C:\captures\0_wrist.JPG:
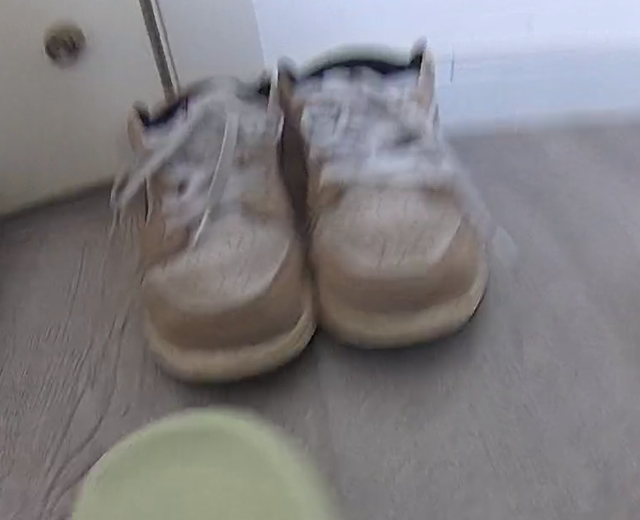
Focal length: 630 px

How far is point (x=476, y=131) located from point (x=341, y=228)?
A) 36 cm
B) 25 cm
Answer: B)
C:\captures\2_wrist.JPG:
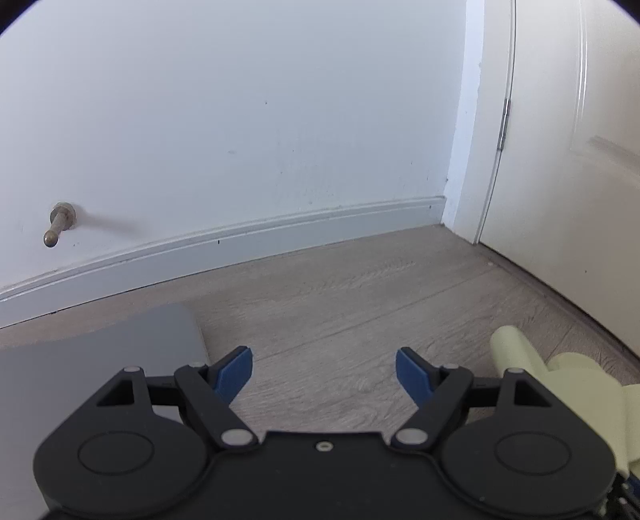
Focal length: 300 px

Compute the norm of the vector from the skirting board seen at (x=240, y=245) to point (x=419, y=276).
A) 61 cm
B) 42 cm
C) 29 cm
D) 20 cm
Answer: C)
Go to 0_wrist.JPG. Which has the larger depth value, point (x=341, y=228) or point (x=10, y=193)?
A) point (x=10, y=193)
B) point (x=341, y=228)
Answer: A)
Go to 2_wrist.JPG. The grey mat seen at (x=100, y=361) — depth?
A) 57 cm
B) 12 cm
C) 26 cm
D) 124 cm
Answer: C)
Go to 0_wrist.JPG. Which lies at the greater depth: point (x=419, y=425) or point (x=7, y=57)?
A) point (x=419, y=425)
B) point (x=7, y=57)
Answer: B)
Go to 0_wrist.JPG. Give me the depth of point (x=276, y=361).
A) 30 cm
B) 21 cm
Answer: A)
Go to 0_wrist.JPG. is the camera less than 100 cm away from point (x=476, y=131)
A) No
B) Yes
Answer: B)
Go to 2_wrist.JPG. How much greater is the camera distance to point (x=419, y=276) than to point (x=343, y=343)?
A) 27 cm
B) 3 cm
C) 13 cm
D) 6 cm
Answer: C)
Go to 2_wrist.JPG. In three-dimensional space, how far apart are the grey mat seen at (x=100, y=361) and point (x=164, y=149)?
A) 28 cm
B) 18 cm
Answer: A)
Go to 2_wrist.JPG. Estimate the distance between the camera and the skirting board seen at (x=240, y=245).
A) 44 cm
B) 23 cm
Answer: A)
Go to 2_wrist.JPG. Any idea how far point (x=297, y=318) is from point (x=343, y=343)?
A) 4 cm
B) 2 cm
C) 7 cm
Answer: C)
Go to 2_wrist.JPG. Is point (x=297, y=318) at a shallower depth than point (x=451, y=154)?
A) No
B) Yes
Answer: B)
